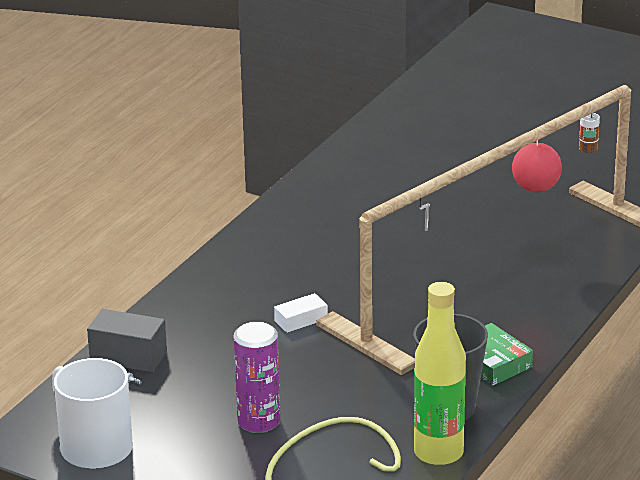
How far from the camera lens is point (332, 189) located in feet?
10.336

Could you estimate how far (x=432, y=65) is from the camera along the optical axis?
348.7 cm

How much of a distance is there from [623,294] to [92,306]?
1.454 m

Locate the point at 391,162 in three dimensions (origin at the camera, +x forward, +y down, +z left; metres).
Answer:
(3.216, -0.116, -0.107)

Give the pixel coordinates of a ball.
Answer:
(536, 167)

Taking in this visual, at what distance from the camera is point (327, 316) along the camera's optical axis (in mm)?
2842

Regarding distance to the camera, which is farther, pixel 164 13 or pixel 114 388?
pixel 164 13

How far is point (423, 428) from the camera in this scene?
256.6 centimetres

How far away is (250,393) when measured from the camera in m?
2.609

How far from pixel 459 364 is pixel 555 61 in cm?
108.7

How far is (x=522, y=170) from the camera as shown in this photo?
113.51 inches

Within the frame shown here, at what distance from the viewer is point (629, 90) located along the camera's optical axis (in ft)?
9.775

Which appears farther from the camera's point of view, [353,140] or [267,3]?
[267,3]

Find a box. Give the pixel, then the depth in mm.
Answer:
(128,339), 2742 mm

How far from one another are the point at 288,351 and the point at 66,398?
361mm

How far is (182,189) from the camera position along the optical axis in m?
4.482

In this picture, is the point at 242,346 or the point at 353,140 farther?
the point at 353,140

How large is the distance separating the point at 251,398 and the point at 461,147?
0.779m

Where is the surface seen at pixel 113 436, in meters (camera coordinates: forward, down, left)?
(2.575, 0.235, 0.247)
